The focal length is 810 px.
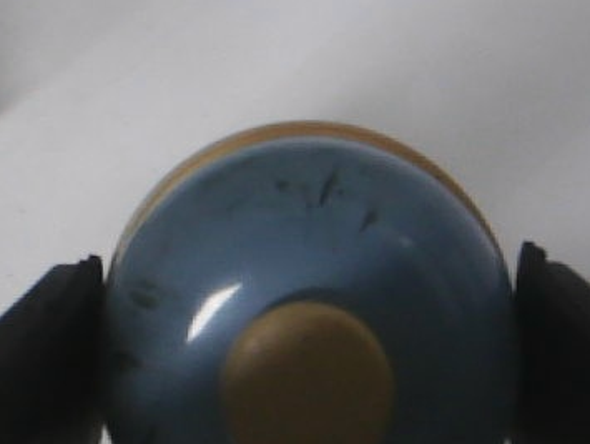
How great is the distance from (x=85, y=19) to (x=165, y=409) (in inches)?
6.26

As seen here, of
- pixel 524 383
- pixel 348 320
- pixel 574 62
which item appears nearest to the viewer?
pixel 348 320

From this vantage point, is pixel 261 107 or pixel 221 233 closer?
pixel 221 233

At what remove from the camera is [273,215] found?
97 millimetres

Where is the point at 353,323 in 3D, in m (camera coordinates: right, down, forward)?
(0.006, 0.011, 0.092)

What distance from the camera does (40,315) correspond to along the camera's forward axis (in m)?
0.101

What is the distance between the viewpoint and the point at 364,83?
0.225 meters

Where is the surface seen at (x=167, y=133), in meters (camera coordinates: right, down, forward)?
(-0.036, -0.024, 0.226)

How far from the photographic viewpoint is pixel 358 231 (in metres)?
0.096

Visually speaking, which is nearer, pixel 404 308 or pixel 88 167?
pixel 404 308

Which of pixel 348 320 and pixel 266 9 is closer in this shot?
pixel 348 320

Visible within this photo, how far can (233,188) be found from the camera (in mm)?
101

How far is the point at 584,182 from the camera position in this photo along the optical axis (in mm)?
223

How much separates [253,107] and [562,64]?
0.088m

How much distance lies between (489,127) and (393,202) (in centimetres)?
13.4

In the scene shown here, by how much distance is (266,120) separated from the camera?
225mm

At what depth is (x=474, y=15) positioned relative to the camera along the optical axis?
22.6cm

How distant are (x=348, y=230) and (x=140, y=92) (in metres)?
0.145

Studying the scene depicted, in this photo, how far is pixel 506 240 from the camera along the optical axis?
0.222 metres

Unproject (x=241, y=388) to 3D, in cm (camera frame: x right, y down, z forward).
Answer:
(-0.6, 1.8, 9.2)

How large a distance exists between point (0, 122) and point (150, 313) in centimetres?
14.9

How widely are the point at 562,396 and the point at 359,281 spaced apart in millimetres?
29

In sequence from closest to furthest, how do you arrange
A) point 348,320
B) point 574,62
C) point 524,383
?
point 348,320 < point 524,383 < point 574,62
